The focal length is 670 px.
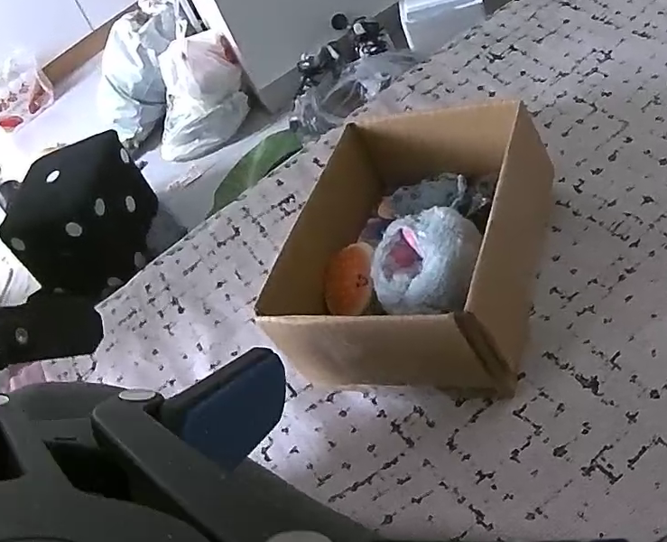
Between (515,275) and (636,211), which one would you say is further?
(636,211)

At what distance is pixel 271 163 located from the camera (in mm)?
1542

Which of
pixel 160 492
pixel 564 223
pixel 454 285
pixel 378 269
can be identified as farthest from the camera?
pixel 564 223

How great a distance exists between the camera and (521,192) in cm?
44.3

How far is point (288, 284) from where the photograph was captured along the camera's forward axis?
47.7 centimetres

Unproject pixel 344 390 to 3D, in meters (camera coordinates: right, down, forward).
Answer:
(0.006, 0.089, 0.501)

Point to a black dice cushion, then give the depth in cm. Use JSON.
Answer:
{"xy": [78, 221], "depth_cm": 134.5}

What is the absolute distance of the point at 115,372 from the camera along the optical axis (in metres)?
0.61

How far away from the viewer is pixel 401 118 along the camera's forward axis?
0.53m

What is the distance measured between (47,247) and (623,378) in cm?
127.8

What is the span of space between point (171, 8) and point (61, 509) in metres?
1.94

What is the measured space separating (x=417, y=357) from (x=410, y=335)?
2.3 cm

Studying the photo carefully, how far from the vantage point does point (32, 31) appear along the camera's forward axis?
2382 millimetres

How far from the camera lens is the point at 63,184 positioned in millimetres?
1398

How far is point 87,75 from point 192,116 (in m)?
1.05

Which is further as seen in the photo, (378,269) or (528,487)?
(378,269)

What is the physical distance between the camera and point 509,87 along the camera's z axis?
634mm

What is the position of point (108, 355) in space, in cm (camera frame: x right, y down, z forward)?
(-21.9, 8.3, 62.4)
